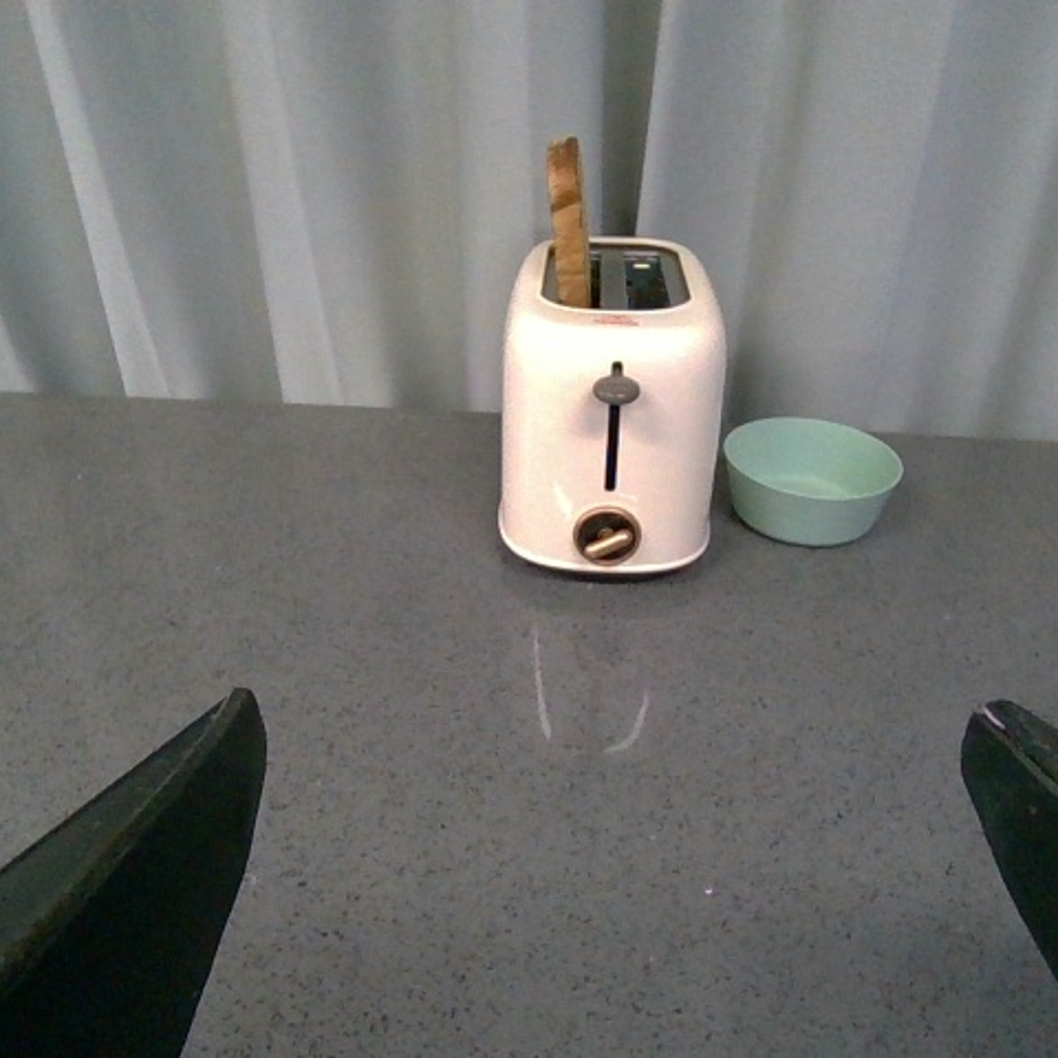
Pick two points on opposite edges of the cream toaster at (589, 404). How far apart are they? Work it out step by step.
True span ~ 12.3 cm
Edge pixels: (502, 402), (718, 409)
Span in pixels = sqrt((718 - 502)**2 + (409 - 402)**2) = 216 px
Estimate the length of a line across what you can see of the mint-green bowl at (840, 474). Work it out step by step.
True span ~ 11.3 cm
Edge pixels: (730, 476), (893, 489)
Span in pixels = sqrt((893 - 730)**2 + (489 - 476)**2) = 164 px
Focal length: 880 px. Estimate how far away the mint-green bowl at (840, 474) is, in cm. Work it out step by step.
Distance = focal length * true span / span in pixels = 880 * 11.3 / 164 = 60.6 cm
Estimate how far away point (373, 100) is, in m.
0.661
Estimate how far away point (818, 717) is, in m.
0.454
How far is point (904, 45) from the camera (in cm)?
59.2
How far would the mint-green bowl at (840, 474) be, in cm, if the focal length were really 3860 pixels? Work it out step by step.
Distance = focal length * true span / span in pixels = 3860 * 11.3 / 164 = 266.0 cm
